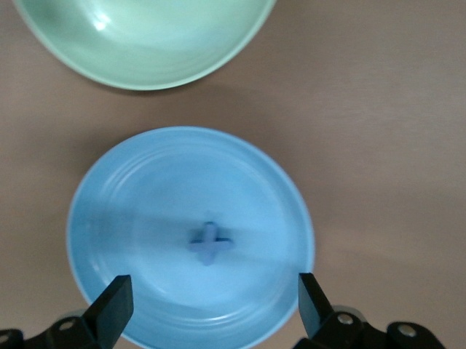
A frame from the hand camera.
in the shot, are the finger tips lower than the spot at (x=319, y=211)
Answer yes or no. yes
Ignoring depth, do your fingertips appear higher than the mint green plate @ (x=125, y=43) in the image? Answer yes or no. no
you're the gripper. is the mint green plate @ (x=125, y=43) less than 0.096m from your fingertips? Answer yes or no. no
